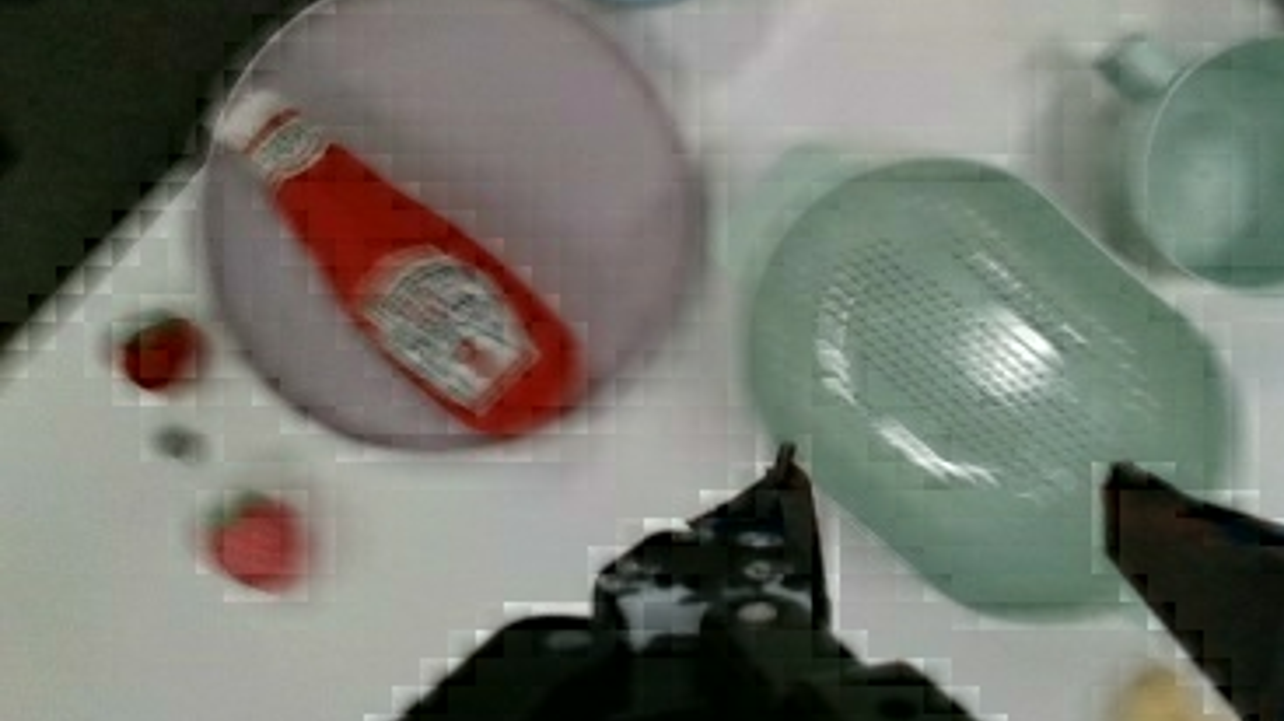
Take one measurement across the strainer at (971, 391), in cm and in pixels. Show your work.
True size ≈ 17.9 cm
Opposite edges: (858, 520), (1098, 247)
Size in pixels = √((1098 − 858)² + (520 − 247)²) = 363 px
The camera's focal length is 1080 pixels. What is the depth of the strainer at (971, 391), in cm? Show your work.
Depth = focal length × true size / size in pixels = 1080 × 17.9 / 363 = 53.3 cm
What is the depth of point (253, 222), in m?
0.55
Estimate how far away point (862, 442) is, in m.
0.54
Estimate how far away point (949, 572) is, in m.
0.53
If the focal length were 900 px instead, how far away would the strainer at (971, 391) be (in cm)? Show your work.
Depth = focal length × true size / size in pixels = 900 × 17.9 / 363 = 44.4 cm
